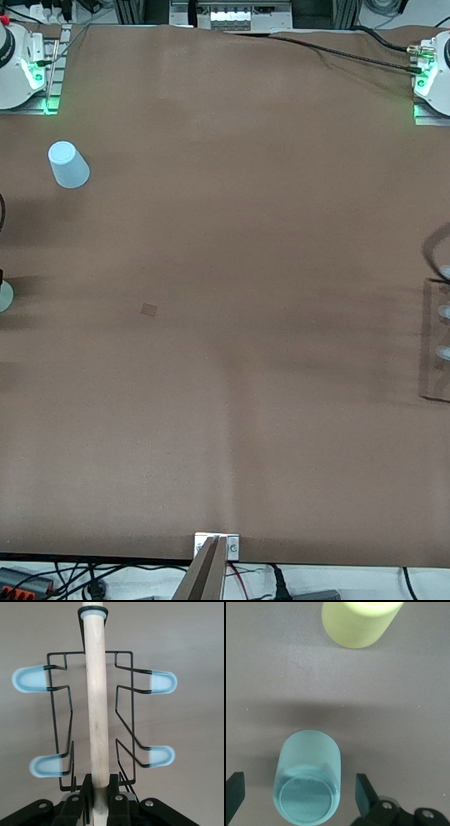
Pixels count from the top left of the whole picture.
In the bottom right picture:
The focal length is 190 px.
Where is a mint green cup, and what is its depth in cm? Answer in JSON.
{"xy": [307, 779], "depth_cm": 14.8}
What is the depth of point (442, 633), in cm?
20.8
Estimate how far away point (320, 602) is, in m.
0.209
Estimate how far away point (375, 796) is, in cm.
11.6
